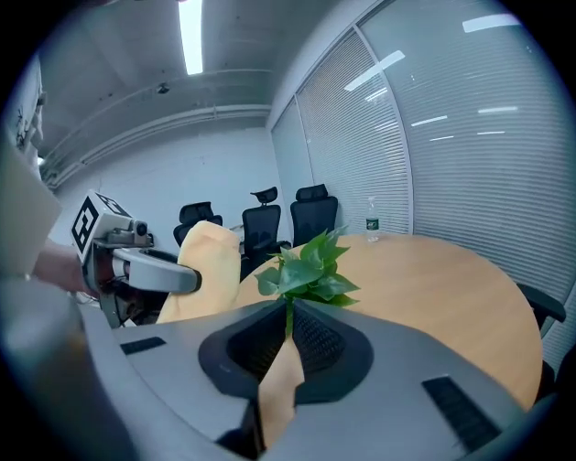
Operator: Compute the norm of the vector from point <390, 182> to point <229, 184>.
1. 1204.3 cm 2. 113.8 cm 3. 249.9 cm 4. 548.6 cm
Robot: 3. 249.9 cm
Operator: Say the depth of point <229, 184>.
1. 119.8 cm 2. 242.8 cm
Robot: 2. 242.8 cm
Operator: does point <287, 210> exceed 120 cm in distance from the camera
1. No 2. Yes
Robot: 2. Yes
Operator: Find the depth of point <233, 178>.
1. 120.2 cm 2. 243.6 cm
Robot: 2. 243.6 cm
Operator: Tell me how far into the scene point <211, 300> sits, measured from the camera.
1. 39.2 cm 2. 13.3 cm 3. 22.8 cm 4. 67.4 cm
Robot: 2. 13.3 cm
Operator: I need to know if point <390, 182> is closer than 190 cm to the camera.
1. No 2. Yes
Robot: 2. Yes
